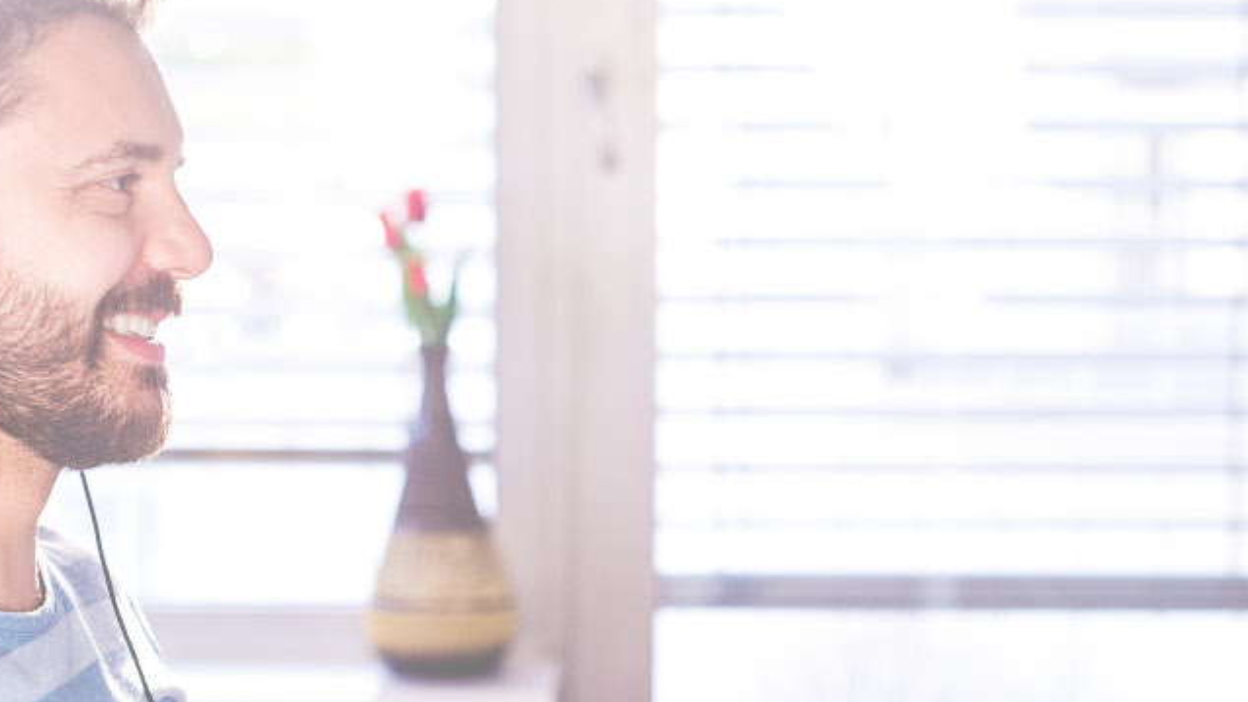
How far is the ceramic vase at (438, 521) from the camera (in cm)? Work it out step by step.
Edge pixels: (446, 347), (382, 661)
Real span ≈ 37.5 cm
Apparent span = √((446 - 382)² + (661 - 347)²) = 320 px
Focal length ≈ 2090 px
Distance = focal length × real span / apparent span = 2090 × 37.5 / 320 = 244.9 cm
